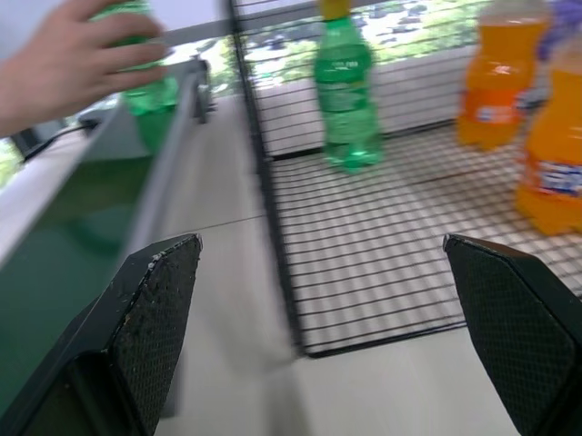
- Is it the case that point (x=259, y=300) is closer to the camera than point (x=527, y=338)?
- No.
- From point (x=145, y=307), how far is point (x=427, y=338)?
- Approximately 187 mm.
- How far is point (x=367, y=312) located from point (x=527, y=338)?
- Approximately 170 mm.
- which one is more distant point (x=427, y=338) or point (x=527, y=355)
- Point (x=427, y=338).
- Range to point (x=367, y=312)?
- Approximately 232 mm.
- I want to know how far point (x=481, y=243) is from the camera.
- Approximately 86 mm.
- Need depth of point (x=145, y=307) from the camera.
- Approximately 67 mm.
